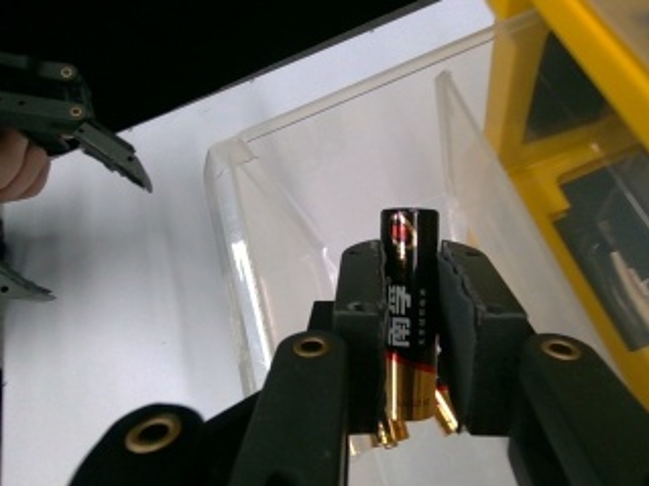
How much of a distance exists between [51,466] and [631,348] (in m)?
0.358

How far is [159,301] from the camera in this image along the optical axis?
13.76 inches

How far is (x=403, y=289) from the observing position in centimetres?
9.3

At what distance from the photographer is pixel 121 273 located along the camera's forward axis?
0.370 metres

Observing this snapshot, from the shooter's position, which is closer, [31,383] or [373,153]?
[373,153]

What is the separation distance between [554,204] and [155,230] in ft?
1.013

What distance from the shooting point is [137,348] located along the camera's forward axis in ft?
1.108

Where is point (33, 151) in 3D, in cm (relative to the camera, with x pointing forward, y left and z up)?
(28.1, 17.3, 5.5)

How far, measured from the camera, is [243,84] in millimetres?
428

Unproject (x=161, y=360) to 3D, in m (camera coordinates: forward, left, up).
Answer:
(0.329, 0.116, -0.085)

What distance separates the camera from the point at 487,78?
0.481 ft

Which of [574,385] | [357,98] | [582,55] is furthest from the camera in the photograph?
[357,98]

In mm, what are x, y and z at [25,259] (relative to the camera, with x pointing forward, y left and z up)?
(400, 254, -14)

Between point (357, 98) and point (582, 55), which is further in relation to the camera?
point (357, 98)

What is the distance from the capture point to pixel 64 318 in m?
0.364

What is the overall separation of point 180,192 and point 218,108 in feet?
0.298

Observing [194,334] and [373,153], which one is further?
[194,334]

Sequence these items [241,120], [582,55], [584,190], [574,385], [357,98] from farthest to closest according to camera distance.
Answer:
[241,120] → [584,190] → [357,98] → [582,55] → [574,385]

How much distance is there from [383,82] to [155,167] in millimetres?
321

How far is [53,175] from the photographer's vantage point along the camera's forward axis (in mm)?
434

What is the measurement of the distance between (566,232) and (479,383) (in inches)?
5.21

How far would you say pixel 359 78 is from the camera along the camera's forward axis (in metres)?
0.398

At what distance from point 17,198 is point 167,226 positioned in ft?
0.349
